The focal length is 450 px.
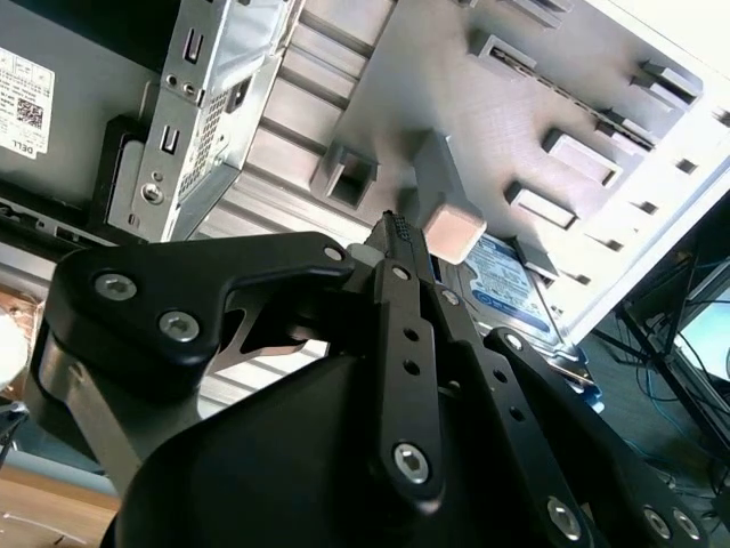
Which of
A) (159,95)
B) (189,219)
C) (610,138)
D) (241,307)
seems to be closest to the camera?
(241,307)

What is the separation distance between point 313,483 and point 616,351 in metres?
1.658

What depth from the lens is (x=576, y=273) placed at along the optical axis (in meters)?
0.401

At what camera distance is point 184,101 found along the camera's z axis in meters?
0.171

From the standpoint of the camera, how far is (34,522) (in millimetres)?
857

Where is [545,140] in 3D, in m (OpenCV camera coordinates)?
(0.135, -0.096, 0.333)

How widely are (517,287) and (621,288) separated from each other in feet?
0.518

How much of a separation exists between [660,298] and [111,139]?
143.0cm

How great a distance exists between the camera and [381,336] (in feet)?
0.294

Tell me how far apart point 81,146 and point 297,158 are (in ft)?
0.584

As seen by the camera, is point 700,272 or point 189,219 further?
point 700,272

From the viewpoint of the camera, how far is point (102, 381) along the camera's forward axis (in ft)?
0.235

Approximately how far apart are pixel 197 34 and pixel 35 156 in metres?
0.102

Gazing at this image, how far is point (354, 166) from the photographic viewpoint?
1.107ft

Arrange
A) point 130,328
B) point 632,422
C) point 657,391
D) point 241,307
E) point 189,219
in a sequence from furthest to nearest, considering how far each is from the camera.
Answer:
point 632,422 → point 657,391 → point 189,219 → point 241,307 → point 130,328

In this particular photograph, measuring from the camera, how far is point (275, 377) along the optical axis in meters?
0.479

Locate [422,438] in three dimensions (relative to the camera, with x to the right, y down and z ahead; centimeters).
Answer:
(0.9, 2.6, 6.9)

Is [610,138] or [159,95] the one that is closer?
[159,95]

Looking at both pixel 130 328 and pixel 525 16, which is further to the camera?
pixel 525 16

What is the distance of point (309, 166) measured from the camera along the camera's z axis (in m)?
0.358

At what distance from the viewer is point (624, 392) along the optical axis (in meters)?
1.563

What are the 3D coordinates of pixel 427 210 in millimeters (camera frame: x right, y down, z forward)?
(33, -31, 233)

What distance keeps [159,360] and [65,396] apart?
2.6 centimetres
